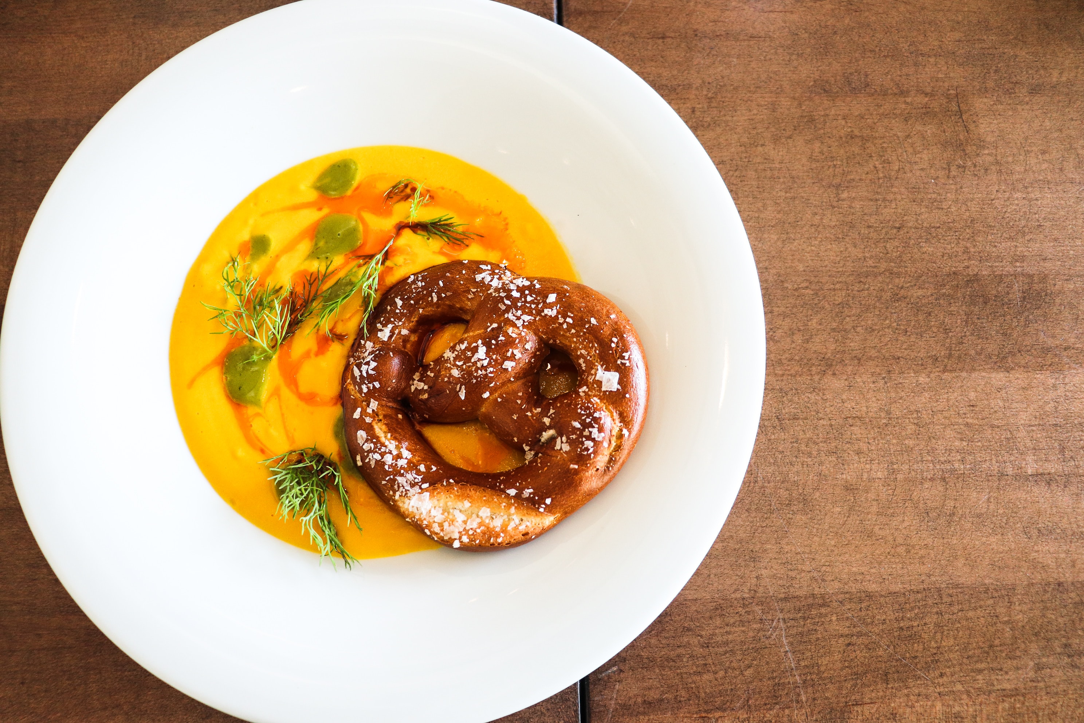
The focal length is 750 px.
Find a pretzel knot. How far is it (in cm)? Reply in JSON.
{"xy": [492, 398], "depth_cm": 26.3}
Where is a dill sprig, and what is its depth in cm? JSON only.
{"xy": [263, 306], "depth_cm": 27.7}
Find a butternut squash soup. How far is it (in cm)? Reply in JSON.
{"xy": [312, 322], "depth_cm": 27.8}
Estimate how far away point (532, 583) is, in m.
0.258
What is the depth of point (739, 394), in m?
0.253
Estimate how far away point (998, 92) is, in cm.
31.2
